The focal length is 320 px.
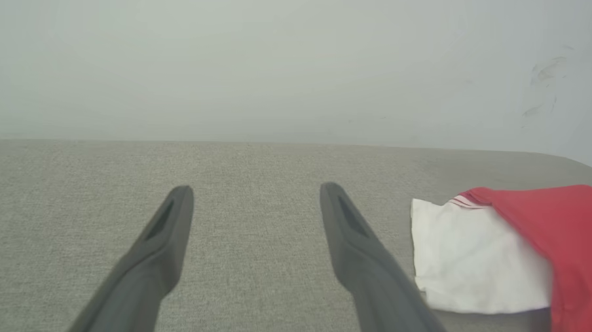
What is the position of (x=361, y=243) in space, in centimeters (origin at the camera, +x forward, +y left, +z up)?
(8.0, -1.6, -1.9)

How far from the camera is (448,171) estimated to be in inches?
17.16

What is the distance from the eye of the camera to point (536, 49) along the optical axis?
2.218 ft

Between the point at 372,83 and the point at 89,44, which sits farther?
the point at 372,83

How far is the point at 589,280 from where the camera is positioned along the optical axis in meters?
0.214

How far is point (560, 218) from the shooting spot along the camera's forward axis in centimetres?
26.1

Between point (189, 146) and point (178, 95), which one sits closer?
point (189, 146)

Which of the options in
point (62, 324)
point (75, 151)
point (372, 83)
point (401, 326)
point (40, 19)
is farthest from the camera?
point (372, 83)

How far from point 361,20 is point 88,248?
1.736 feet

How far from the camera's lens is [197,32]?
503 mm

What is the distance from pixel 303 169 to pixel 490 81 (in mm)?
535

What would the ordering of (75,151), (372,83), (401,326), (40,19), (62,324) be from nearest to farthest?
(401,326) → (62,324) → (75,151) → (40,19) → (372,83)

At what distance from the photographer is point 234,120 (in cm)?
59.6

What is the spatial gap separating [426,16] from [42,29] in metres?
0.630

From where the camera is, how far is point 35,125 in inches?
20.17

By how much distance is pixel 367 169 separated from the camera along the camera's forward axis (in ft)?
1.324

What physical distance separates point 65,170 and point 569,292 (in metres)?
0.432

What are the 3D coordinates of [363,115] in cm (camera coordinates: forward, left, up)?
(65.9, -13.3, 10.3)

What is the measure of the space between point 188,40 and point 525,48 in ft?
2.154

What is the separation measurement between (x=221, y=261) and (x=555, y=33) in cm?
79.9

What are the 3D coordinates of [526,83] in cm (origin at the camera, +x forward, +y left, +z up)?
(71.5, -49.6, 17.7)

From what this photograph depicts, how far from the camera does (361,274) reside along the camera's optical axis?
7.5 centimetres

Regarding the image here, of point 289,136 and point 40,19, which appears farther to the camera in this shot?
point 289,136
